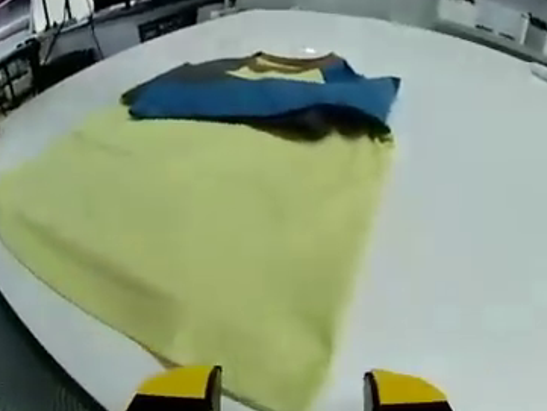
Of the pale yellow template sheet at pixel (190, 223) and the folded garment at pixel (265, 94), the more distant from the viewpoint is the folded garment.
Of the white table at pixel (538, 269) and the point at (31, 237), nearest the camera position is the white table at pixel (538, 269).
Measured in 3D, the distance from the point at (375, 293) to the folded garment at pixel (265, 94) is twenty-six centimetres.
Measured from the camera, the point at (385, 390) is eight centimetres away.
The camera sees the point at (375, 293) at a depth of seventeen centimetres.
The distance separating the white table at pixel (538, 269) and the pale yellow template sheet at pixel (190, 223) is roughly twenty-five centimetres.
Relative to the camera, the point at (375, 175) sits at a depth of twenty-five centimetres.
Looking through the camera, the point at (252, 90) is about thirty-six centimetres away.
